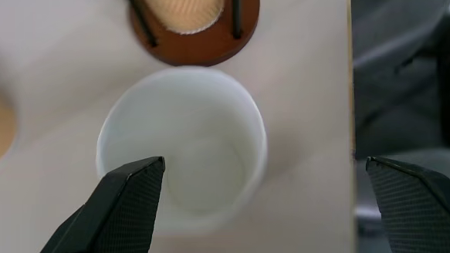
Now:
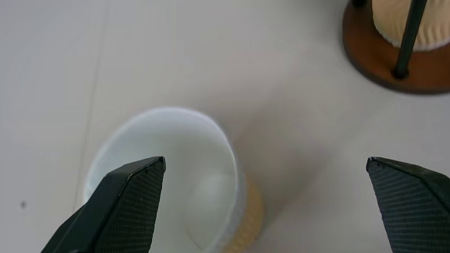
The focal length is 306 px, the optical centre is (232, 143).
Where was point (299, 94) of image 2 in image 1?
[94, 52]
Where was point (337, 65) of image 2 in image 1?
[132, 34]
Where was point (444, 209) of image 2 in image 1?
on the gripper
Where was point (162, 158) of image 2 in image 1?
on the gripper
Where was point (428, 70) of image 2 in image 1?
[190, 55]
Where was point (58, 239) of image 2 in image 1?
on the gripper
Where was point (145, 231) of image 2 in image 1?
on the gripper
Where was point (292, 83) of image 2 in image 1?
[91, 41]
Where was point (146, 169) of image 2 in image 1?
on the gripper
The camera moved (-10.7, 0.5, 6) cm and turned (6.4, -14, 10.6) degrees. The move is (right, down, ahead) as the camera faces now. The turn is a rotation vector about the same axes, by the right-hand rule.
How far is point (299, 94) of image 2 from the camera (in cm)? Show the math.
Match in image 1: (94, 52)
Lens distortion: small
With the camera's turn undone = (94, 52) rotated by (-6.4, 14, -10.6) degrees = (169, 111)
Parallax in x = 169 - 299 = -130 px
Pixels from centre = 169 - 232 = -63 px
Depth = (focal length * move right - pixels from centre * move ahead) / parallax = (306 * (-10.7) - (-63) * 6) / (-130) = (-3274.2 - (-378)) / (-130) = -2896.2 / (-130) = 22.3 cm
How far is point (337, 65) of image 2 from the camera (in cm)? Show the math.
Match in image 1: (132, 34)
Lens distortion: small
With the camera's turn undone = (132, 34) rotated by (-6.4, 14, -10.6) degrees = (198, 88)
Parallax in x = 198 - 337 = -139 px
Pixels from centre = 198 - 232 = -34 px
Depth = (focal length * move right - pixels from centre * move ahead) / parallax = (306 * (-10.7) - (-34) * 6) / (-139) = (-3274.2 - (-204)) / (-139) = -3070.2 / (-139) = 22.1 cm
